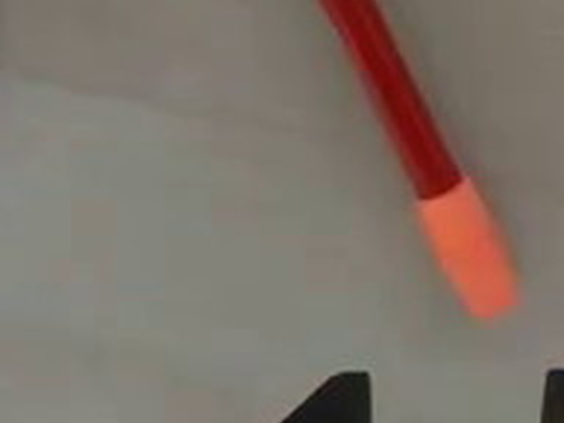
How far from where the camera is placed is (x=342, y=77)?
0.513 ft

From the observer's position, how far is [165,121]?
164 millimetres

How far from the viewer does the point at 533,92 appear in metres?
0.152

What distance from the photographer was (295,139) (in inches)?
6.35

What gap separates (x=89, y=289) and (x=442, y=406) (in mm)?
68

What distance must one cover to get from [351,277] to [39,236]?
5.7 centimetres

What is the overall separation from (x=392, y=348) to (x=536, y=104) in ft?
0.165

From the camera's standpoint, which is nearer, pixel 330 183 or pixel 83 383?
pixel 330 183

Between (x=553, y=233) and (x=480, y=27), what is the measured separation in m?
0.037

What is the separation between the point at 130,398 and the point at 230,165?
5.1cm

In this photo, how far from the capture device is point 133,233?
6.76 inches

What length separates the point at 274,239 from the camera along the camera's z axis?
0.549 feet

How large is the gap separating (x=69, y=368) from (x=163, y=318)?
2.2 cm

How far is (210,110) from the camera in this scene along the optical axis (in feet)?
0.532

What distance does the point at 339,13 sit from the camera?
0.150 meters

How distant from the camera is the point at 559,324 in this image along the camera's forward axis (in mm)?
163

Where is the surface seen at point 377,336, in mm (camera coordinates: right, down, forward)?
(17, 23, 170)

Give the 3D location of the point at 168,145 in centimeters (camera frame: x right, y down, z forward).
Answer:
(-1.9, -1.1, 16.5)

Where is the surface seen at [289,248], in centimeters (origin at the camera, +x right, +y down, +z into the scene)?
(0.2, 0.7, 16.7)
